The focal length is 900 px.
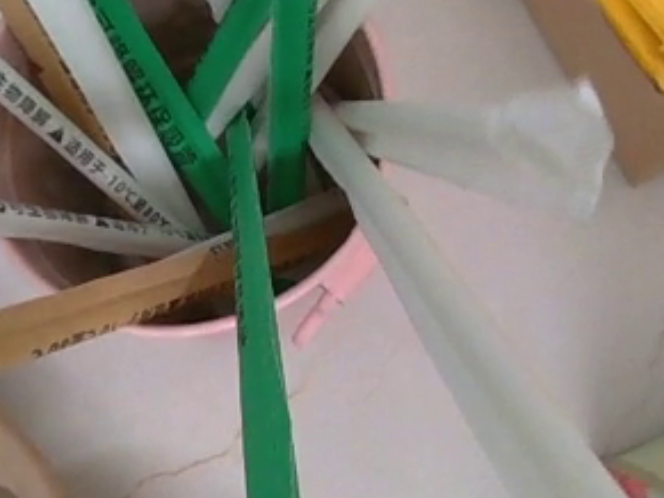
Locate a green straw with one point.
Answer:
(268, 416)

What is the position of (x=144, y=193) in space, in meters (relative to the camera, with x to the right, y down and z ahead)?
(-0.045, -0.013, 0.212)

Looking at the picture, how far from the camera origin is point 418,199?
0.307m

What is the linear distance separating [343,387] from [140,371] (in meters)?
0.069

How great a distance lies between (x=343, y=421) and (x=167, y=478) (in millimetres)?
62

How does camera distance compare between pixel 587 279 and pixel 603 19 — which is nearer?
pixel 603 19

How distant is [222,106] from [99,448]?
15.0 cm

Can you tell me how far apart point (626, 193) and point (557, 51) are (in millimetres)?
53

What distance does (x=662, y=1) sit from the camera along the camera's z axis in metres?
0.262

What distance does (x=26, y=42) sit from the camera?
7.38 inches

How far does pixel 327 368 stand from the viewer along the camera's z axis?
0.985ft

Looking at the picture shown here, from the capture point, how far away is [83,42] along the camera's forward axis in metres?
0.181

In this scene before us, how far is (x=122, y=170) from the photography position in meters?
0.209

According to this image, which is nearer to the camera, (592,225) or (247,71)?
(247,71)

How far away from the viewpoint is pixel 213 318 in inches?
7.88

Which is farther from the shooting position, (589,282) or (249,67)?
(589,282)

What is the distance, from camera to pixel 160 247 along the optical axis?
21.1cm

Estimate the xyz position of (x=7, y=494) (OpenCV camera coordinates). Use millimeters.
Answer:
(-105, 79, 282)
